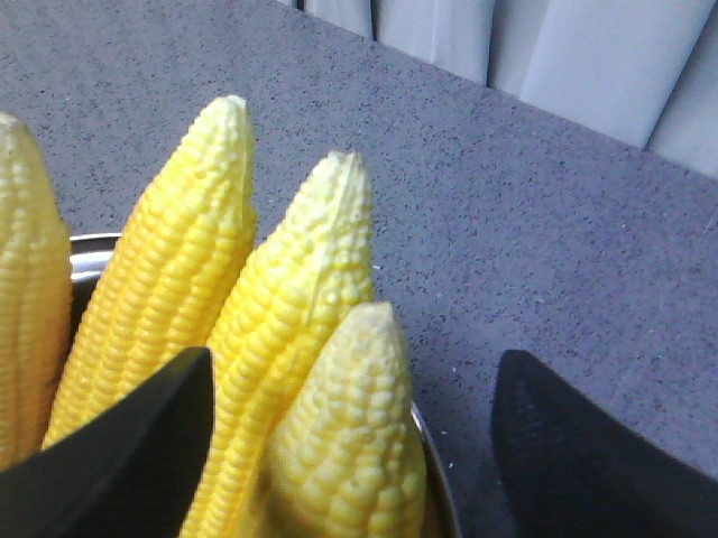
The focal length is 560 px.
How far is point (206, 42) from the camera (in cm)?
52.1
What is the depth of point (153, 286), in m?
0.17
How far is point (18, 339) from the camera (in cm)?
16.6
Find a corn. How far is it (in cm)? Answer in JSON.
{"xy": [183, 249], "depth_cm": 16.2}
